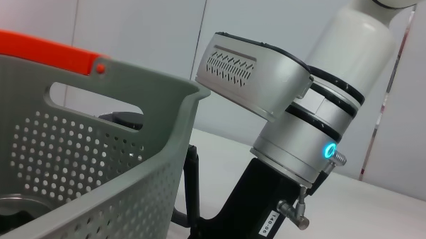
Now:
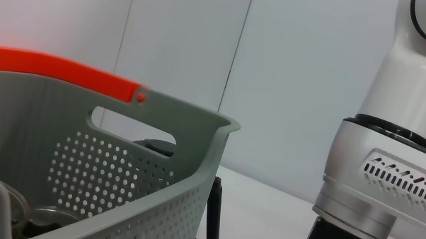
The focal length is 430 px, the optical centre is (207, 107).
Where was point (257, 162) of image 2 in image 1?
[236, 123]
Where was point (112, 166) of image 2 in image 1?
[78, 145]
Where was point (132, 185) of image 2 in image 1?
[102, 163]
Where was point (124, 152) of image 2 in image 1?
[90, 129]
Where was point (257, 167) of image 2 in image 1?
[236, 128]
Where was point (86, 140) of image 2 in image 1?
[47, 119]
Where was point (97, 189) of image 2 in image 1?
[64, 170]
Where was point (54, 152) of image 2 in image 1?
[14, 135]
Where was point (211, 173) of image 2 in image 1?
[182, 145]
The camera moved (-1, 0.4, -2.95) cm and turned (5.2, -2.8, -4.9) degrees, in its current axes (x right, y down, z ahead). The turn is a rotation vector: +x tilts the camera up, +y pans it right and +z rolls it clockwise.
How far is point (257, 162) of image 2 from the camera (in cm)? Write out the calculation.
Match in image 1: (236, 123)
Lens distortion: small
Without the rotation = (236, 123) rotated by (-5.2, 2.8, 4.9) degrees = (254, 166)
Shift in y = 166 - 162 = 4 px, too small to triangulate
Depth ≈ 92.0 cm
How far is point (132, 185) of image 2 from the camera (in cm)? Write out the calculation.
Match in image 1: (102, 163)
Lens distortion: small
Without the rotation = (102, 163) rotated by (-5.2, 2.8, 4.9) degrees = (117, 194)
Shift in x = 117 - 132 = -15 px
Pixels from centre = 117 - 207 = -90 px
Depth = (focal length × move right - pixels from centre × move ahead) / shift = (430 × (-1) - (-90) × (-2.95)) / (-15) = (-430 - 265.5) / (-15) = -695.5 / (-15) = 46.4 cm
